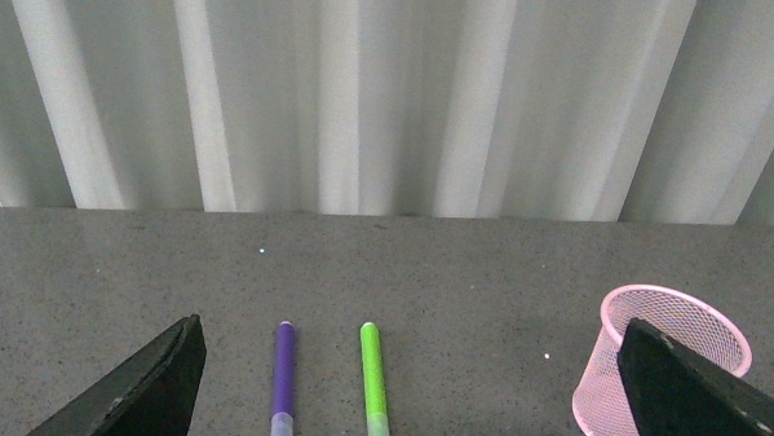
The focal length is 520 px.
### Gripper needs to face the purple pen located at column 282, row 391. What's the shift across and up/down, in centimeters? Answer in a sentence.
For a straight-on approach to the purple pen located at column 282, row 391, shift the end effector 7 centimetres to the left and 24 centimetres down.

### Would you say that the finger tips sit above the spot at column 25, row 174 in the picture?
No.

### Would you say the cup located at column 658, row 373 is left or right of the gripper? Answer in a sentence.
Aligning the TCP with the cup located at column 658, row 373 requires a shift to the right.

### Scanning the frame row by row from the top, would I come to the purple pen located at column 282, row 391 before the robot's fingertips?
No.

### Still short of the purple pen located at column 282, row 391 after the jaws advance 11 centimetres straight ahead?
Yes

